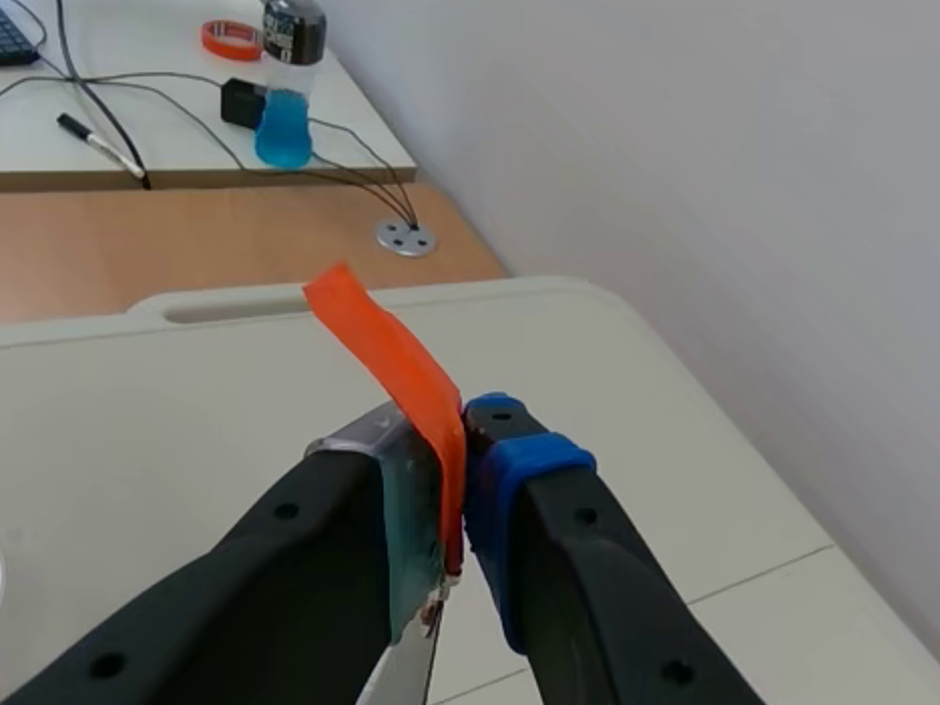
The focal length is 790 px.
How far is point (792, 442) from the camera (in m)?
0.664
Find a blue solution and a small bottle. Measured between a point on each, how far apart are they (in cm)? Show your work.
Blue solution: pixel (286, 121), depth ≈ 94.3 cm
Small bottle: pixel (294, 29), depth ≈ 84.9 cm
Offset across the image ≈ 7.8 cm
Depth offset = 94.3 - 84.9 = 9.4 cm
Straight-line distance = √(offset across the image² + depth offset²) = √(7.8² + 9.4²) = 12.2 cm
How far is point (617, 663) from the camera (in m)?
0.067
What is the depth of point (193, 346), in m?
0.432
